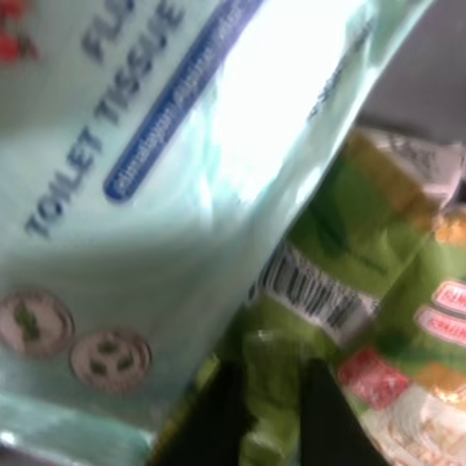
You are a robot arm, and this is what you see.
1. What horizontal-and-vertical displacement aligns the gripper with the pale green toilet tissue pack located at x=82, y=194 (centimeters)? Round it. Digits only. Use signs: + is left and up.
[3, 5]
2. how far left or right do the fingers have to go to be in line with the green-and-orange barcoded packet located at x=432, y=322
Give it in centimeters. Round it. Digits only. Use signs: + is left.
-3
